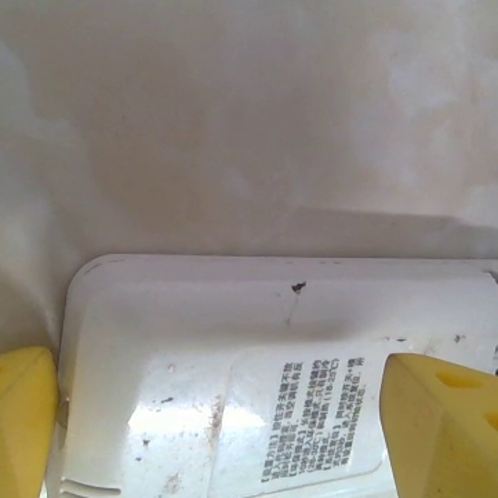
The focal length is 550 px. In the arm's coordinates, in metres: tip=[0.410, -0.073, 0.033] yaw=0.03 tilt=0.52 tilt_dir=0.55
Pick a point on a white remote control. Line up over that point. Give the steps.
White remote control: at (197, 313)
Spot straight below the gripper: (220, 377)
Gap right in the image: about -0.005 m
Gap up in the image: about 0.012 m
Image right, in the arm's axes = (cos(yaw), sin(yaw)) = (cos(0.03), sin(0.03)) = (1.000, 0.030)
Image up, in the arm's axes = (-sin(yaw), cos(yaw)) = (-0.030, 1.000)
Move = gap right * image right + gap up * image up = -0.005 * (1.000, 0.030) + 0.012 * (-0.030, 1.000) = (-0.005, 0.012) m
Goal = tip + move = (0.410, -0.073) + (-0.005, 0.012) = (0.405, -0.061) m
Distance to move = sqrt((-0.005)^2 + 0.012^2) = 0.013 m
Already lined up (within 0.02 m)? 0.013 < 0.02, so yes
